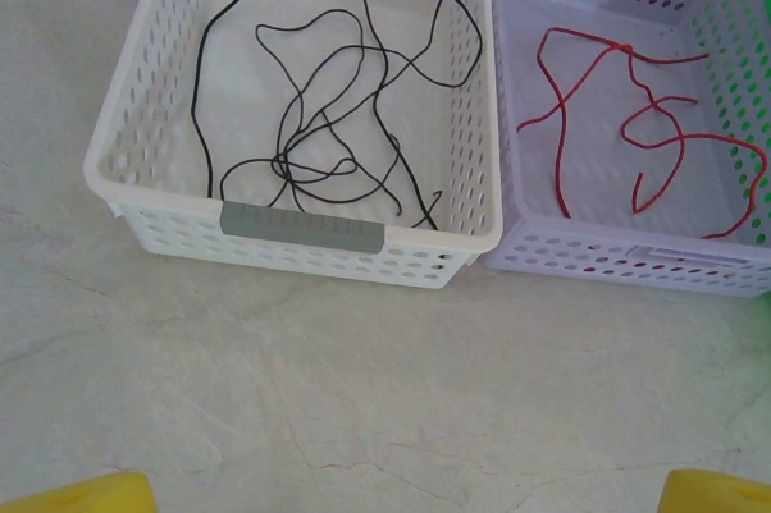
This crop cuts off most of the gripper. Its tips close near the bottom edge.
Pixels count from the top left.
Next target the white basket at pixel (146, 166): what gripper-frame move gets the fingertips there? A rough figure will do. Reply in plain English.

152 millimetres left, 18 millimetres up and 236 millimetres forward, relative to the hand.

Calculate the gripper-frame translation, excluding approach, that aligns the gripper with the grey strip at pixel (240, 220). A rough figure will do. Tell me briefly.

Go 78 millimetres left and 5 millimetres up.

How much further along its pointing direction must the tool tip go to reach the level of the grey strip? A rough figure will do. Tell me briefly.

I'd say 166 millimetres.

